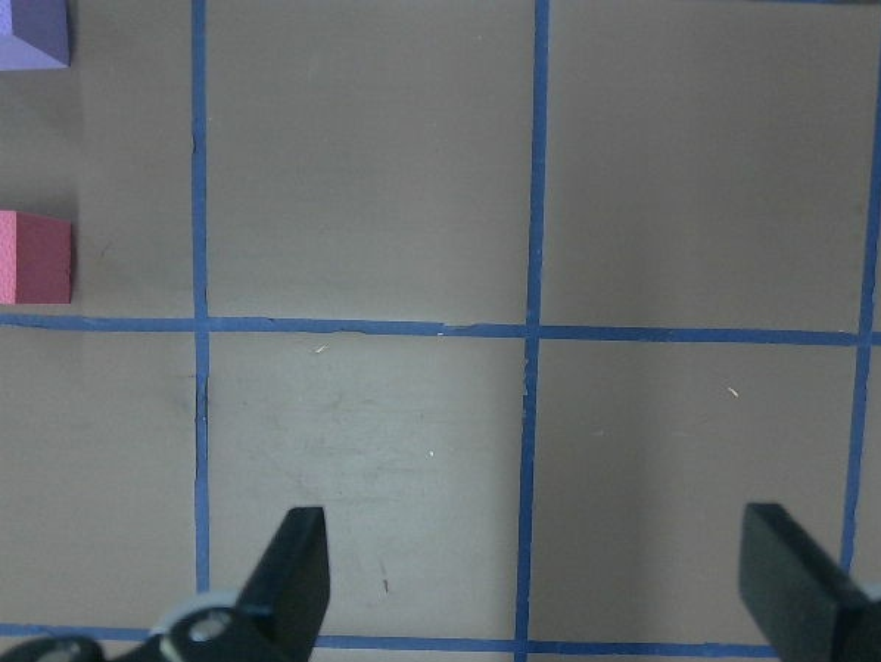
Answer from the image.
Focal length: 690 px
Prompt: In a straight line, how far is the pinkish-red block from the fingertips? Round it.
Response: The gap is 45cm.

